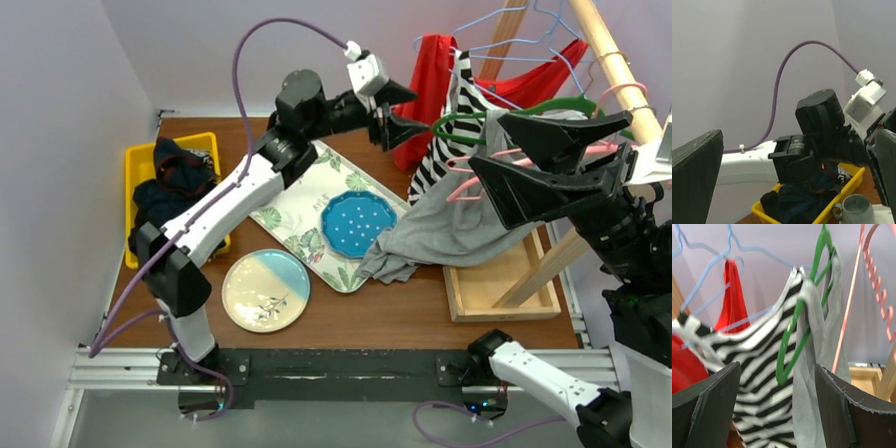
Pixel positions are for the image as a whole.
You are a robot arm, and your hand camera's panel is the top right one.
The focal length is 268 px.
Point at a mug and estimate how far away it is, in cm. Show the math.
Position in the image: (857, 213)
Edge pixels: (844, 223), (870, 205)
Span in pixels = sqrt((870 - 844)**2 + (223 - 205)**2) = 32 px
Physical span ~ 9.7 cm
Distance from the camera = focal length * physical span / span in pixels = 268 * 9.7 / 32 = 81.2 cm
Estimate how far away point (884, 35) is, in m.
0.898
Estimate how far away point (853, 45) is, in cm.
103.6
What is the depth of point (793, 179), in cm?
43.9
